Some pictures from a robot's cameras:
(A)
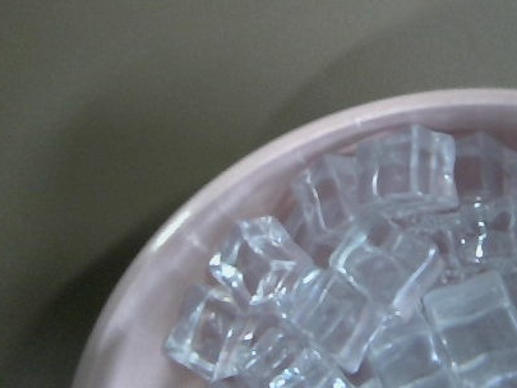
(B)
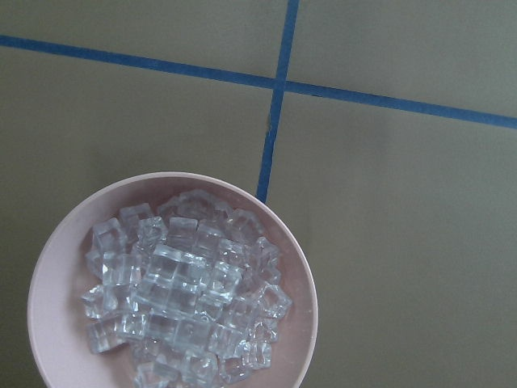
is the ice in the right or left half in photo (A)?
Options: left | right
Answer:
right
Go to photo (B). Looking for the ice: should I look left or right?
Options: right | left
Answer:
left
